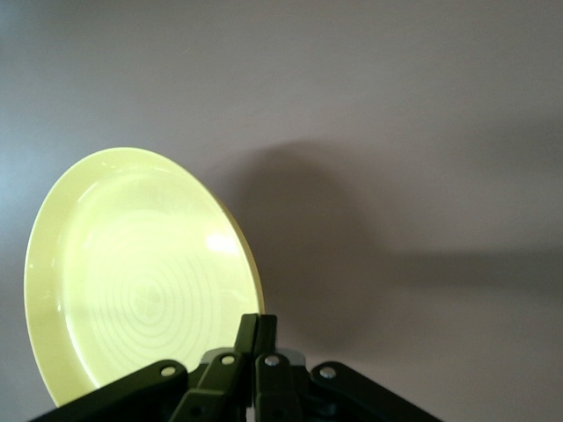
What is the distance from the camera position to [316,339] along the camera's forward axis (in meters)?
0.289

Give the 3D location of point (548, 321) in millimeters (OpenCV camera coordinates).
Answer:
(164, 68, 209)

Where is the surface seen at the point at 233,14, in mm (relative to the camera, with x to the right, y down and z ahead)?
(-39, -153, 261)

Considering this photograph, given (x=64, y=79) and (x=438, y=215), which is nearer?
(x=438, y=215)

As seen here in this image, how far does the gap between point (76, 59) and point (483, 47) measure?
14.44 inches

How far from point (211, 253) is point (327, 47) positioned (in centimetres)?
16.2

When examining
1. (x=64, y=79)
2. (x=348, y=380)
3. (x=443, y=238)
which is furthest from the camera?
(x=64, y=79)

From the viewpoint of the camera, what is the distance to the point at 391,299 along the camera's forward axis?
253mm

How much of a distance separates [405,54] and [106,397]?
9.24 inches

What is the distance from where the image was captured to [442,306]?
23.7 cm

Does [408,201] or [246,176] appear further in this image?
[246,176]

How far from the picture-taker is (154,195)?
214mm

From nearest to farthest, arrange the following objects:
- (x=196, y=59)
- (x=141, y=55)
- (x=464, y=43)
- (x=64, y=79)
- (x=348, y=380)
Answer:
1. (x=348, y=380)
2. (x=464, y=43)
3. (x=196, y=59)
4. (x=141, y=55)
5. (x=64, y=79)

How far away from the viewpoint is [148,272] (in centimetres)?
23.1

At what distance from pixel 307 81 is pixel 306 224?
0.109 metres

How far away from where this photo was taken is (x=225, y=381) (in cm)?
10.6

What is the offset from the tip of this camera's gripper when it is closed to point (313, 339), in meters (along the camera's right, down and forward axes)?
(0.036, 0.049, 0.127)

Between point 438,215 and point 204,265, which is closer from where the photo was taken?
point 204,265

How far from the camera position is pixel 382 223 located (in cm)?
25.0

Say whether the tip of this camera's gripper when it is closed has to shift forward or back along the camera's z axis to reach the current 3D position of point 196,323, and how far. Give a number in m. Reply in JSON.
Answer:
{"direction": "forward", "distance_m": 0.052}

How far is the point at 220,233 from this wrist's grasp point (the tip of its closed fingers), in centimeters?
6.3

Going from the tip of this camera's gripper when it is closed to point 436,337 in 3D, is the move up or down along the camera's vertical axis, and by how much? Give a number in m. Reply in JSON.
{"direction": "down", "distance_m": 0.030}

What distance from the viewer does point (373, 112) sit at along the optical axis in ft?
0.772

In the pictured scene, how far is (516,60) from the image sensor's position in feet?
0.634

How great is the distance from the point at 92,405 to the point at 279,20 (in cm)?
25.2

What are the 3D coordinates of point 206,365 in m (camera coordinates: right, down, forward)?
(-0.028, 0.054, 0.120)

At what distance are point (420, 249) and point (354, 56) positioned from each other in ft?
0.461
